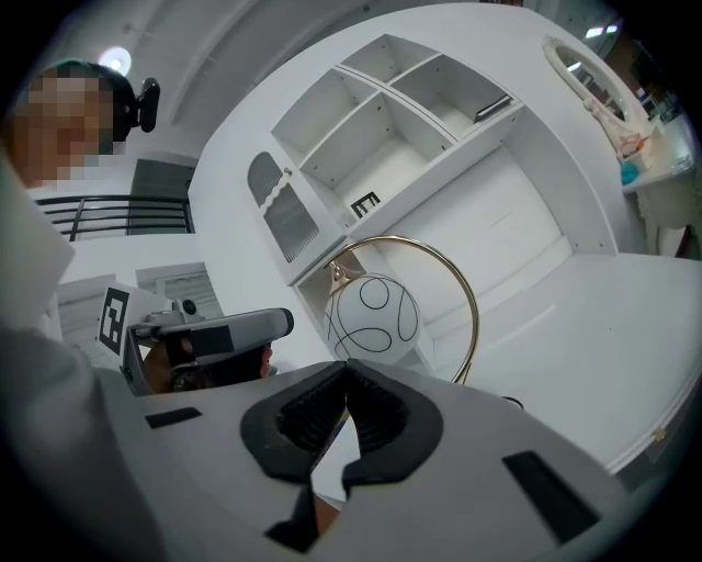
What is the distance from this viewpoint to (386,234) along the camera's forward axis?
0.673 meters

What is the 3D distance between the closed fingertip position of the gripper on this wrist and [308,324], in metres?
0.767

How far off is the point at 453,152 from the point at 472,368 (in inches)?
22.52

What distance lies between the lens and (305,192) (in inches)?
19.97

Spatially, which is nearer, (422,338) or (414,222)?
(422,338)

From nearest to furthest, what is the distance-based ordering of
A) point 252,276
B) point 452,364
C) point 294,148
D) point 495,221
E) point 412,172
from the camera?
point 452,364 → point 495,221 → point 412,172 → point 294,148 → point 252,276

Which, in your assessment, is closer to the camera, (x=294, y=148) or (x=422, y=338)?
(x=422, y=338)

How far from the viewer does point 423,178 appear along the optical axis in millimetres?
392

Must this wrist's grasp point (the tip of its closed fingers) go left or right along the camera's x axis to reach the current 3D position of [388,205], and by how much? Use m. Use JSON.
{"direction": "right", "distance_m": 0.117}

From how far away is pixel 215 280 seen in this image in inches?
46.09

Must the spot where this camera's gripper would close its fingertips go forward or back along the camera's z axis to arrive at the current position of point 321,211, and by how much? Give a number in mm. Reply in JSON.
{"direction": "forward", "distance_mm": 384}

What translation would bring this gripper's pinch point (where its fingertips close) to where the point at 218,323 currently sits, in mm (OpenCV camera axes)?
(-84, -22, -11)

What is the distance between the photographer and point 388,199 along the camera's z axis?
41.5 centimetres

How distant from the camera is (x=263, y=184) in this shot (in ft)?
1.965

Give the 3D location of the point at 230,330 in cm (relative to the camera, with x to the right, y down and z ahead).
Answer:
(-8.3, 3.6, 9.8)

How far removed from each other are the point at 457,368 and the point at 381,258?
462 millimetres

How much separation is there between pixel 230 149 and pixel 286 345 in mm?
1499

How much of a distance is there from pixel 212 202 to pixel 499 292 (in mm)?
1948

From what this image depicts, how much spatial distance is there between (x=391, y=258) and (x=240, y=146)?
4.259 ft

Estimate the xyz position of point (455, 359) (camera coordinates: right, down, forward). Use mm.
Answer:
(325, 248, 432)

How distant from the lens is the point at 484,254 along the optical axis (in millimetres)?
526

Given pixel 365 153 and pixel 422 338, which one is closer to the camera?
pixel 422 338

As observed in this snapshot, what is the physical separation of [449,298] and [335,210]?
54.7 cm

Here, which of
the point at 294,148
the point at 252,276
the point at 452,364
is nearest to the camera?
the point at 452,364

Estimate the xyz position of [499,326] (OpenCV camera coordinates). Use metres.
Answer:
(0.474, 0.151, 0.411)

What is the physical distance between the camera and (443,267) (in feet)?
1.958

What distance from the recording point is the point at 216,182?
1.035 metres
